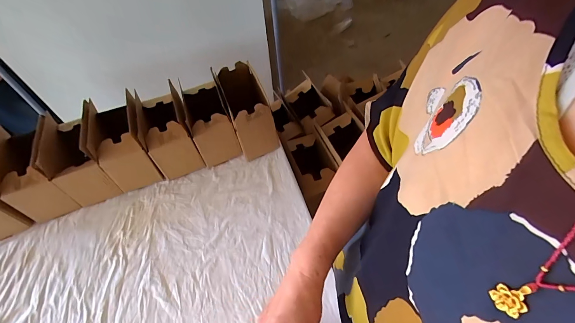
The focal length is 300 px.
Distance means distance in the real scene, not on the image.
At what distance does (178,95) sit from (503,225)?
2.731 feet

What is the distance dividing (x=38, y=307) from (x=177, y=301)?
12.32 inches

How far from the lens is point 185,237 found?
71.8cm

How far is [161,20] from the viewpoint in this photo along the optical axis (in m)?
0.776

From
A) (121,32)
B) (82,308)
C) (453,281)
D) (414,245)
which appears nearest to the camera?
(453,281)

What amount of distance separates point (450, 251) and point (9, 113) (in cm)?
166.6

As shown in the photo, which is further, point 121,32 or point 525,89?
point 121,32

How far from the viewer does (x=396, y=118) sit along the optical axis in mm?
336

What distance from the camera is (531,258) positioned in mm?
160

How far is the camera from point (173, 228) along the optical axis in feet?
2.426

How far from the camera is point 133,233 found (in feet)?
2.430

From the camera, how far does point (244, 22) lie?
0.940 meters

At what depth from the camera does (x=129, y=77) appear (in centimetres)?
105.1

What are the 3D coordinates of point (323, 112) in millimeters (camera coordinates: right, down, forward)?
(126, -175, 1048)

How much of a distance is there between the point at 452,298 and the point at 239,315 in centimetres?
48.8

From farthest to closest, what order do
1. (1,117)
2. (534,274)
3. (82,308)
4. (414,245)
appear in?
1. (1,117)
2. (82,308)
3. (414,245)
4. (534,274)

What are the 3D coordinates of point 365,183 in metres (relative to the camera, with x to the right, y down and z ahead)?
(0.099, 0.027, 0.377)

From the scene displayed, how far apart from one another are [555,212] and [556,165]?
0.94 inches

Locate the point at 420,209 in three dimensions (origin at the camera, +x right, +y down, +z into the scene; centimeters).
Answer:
(10.2, 3.7, 22.7)

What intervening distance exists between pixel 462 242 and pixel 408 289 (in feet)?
0.301

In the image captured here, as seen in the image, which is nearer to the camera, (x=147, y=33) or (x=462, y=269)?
(x=462, y=269)

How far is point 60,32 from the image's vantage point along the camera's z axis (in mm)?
833

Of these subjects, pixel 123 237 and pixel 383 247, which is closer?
pixel 383 247
